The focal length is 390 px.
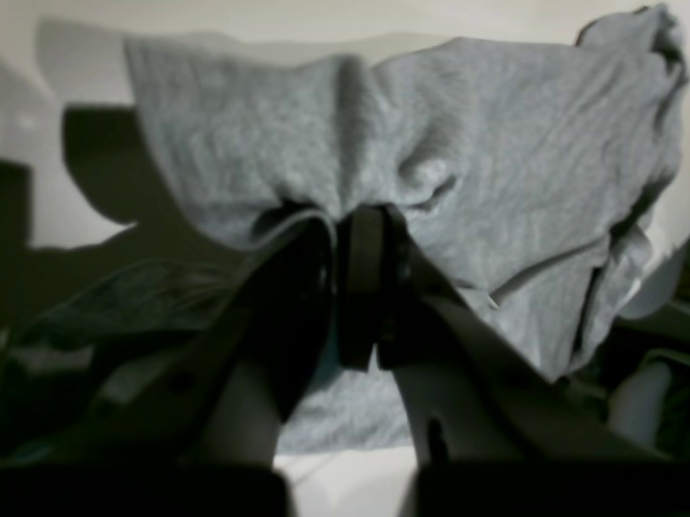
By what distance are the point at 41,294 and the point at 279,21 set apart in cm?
17.2

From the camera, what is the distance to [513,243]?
1.149ft

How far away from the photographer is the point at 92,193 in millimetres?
166

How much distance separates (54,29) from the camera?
0.160m

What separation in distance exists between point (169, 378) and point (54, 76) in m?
0.166

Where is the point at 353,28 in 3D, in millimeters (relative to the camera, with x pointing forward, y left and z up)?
(225, -5, 132)

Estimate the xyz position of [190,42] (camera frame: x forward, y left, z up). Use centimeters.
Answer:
(18.6, 7.3, 10.2)

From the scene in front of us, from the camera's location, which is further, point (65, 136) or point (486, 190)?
point (486, 190)

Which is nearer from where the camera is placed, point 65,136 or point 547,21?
point 65,136

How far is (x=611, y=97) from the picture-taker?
379mm

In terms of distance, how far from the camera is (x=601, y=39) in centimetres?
35.7

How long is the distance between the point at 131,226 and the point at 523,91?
0.295 m

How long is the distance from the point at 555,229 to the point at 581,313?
12.5 centimetres

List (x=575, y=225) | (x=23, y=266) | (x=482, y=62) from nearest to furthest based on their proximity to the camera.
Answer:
(x=23, y=266), (x=482, y=62), (x=575, y=225)

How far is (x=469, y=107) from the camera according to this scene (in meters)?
0.269

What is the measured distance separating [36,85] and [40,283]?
0.082 meters

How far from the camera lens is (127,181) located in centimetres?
17.0

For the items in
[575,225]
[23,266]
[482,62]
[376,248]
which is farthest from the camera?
[575,225]

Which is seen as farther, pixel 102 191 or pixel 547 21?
pixel 547 21

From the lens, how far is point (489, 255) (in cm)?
33.4

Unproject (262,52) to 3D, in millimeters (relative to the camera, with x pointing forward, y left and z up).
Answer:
(202, 42, 106)

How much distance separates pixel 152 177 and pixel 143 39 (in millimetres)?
63

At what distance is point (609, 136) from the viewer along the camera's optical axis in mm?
394
